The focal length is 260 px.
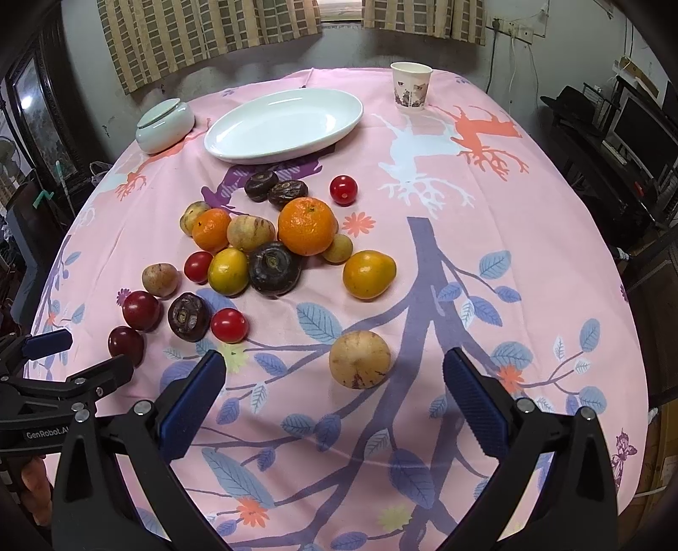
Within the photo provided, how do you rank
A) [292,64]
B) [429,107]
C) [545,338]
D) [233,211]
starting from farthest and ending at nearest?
[292,64] > [429,107] > [233,211] > [545,338]

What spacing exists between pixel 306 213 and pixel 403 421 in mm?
169

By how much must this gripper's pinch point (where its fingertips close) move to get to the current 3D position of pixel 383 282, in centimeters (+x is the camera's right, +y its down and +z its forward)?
(3.5, -3.3, 6.7)

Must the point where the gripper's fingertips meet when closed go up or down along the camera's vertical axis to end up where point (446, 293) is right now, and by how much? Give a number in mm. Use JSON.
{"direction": "up", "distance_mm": 22}

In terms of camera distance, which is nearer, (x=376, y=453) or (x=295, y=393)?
(x=376, y=453)

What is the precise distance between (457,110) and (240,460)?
580mm

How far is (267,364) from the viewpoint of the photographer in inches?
7.55

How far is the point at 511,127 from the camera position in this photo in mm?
334

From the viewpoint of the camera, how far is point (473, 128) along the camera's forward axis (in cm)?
33.2

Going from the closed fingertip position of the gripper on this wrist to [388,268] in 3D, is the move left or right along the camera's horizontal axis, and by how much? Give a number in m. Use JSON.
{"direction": "right", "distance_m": 0.040}

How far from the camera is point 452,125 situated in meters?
0.340

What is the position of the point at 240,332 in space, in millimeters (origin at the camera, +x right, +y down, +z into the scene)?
(-76, 44, 194)

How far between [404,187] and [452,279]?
0.412 feet

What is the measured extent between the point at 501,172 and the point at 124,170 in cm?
69.9

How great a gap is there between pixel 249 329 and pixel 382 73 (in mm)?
631

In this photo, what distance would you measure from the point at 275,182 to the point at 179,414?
0.266 metres

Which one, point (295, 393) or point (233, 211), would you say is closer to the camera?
point (295, 393)

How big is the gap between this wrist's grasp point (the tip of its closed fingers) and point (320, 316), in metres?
0.082

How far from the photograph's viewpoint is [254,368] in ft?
0.627

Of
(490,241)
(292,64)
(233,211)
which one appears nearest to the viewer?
(490,241)

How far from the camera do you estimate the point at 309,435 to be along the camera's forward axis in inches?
6.38

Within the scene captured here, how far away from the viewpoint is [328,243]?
7.97 inches

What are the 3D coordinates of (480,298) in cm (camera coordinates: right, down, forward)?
(12.8, 1.9, 20.5)

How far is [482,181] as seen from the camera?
27.2 centimetres

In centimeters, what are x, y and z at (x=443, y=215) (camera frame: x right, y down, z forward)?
(11.3, -6.4, 25.3)

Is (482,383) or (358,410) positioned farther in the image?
(358,410)

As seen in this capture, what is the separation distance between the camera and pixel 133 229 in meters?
0.293
